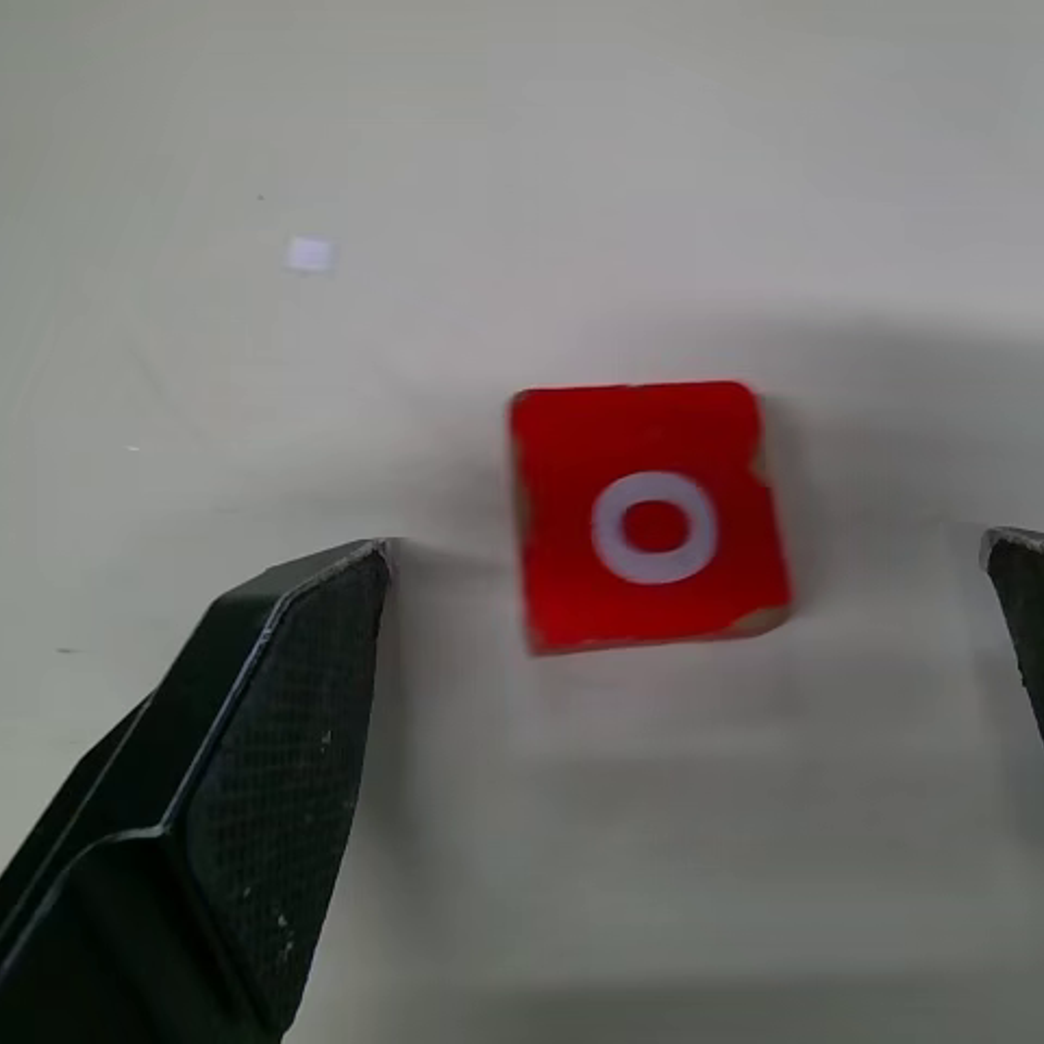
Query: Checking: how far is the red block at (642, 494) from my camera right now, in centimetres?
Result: Roughly 10.0 centimetres from the viewpoint.
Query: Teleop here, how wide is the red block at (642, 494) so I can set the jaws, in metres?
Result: Somewhere near 0.030 metres.
